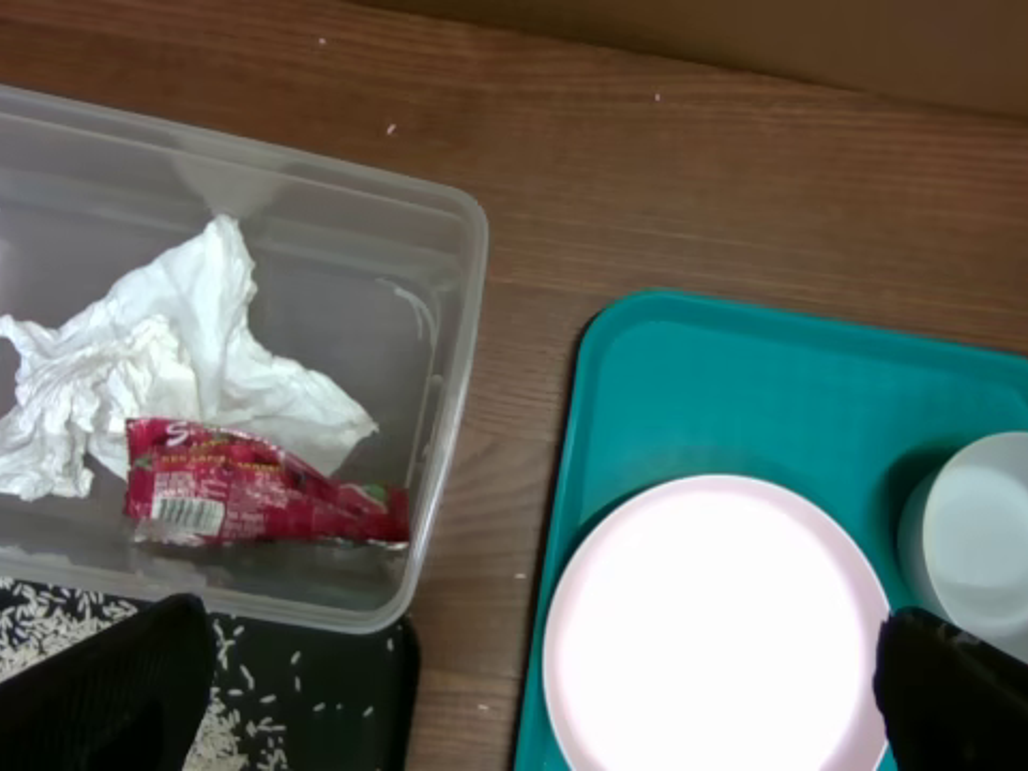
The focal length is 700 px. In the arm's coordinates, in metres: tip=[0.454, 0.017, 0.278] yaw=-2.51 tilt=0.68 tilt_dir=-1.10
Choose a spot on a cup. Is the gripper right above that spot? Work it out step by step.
Cup: pixel (1024, 553)
Where the gripper would land: (477, 562)
Offset right in the picture ≈ 0.310 m
Offset up in the picture ≈ 0.005 m
Picture right, in the arm's axes = (cos(yaw), sin(yaw)) = (cos(-2.51), sin(-2.51)) = (-0.807, -0.590)
Picture up, in the arm's axes = (-sin(yaw), cos(yaw)) = (0.590, -0.807)
Move = offset right · picture right + offset up · picture up = 0.310 · (-0.807, -0.590) + 0.005 · (0.590, -0.807) = (-0.247, -0.187) m
New position = tip + move = (0.454, 0.017) + (-0.247, -0.187) = (0.207, -0.170) m
Distance to move = √((-0.247)² + (-0.187)²) = 0.310 m
Lined up (within 0.02 m)? 0.310 ≥ 0.02, so no
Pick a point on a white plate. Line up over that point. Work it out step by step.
White plate: pixel (720, 602)
Where the gripper would land: (477, 562)
Offset right in the picture ≈ 0.130 m
Offset up in the picture ≈ -0.021 m
Picture right, in the arm's axes = (cos(yaw), sin(yaw)) = (cos(-2.51), sin(-2.51)) = (-0.807, -0.590)
Picture up, in the arm's axes = (-sin(yaw), cos(yaw)) = (0.590, -0.807)
Move = offset right · picture right + offset up · picture up = 0.130 · (-0.807, -0.590) + (-0.021) · (0.590, -0.807) = (-0.117, -0.060) m
New position = tip + move = (0.454, 0.017) + (-0.117, -0.060) = (0.337, -0.043) m
Distance to move = √((-0.117)² + (-0.060)²) = 0.131 m
Lined up before moving (within 0.02 m)? 0.131 ≥ 0.02, so no
